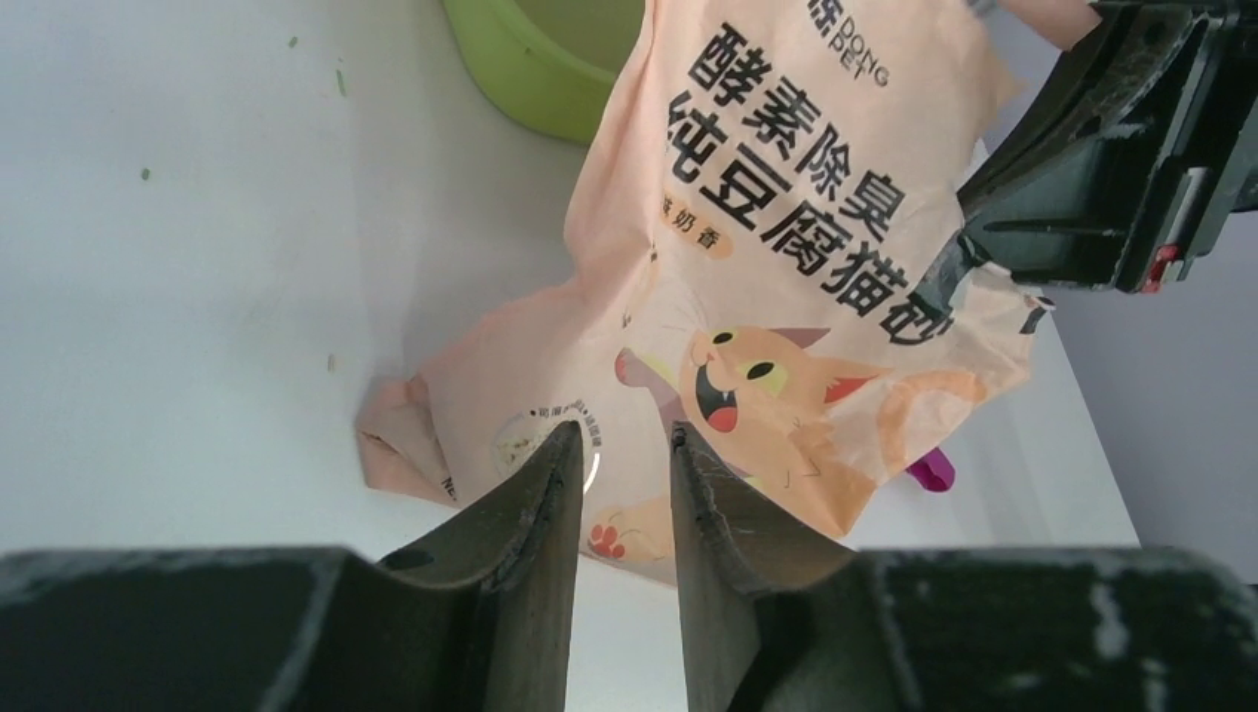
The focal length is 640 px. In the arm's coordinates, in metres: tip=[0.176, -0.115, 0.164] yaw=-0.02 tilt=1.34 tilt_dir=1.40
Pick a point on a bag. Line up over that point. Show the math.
Bag: at (779, 312)
Spot straight below the gripper: (421, 529)
Error right in the image ~ 0.097 m
Error up in the image ~ 0.078 m
Image right, in the arm's axes = (cos(yaw), sin(yaw)) = (cos(-0.02), sin(-0.02)) = (1.000, -0.020)
Image up, in the arm's axes = (-sin(yaw), cos(yaw)) = (0.020, 1.000)
Move = error right * image right + error up * image up = 0.097 * (1.000, -0.020) + 0.078 * (0.020, 1.000) = (0.099, 0.076) m
New position = tip + move = (0.176, -0.115) + (0.099, 0.076) = (0.275, -0.039) m
Distance to move = sqrt(0.099**2 + 0.076**2) = 0.125 m
Lined up before the move (within 0.02 m)? 0.125 >= 0.02, so no
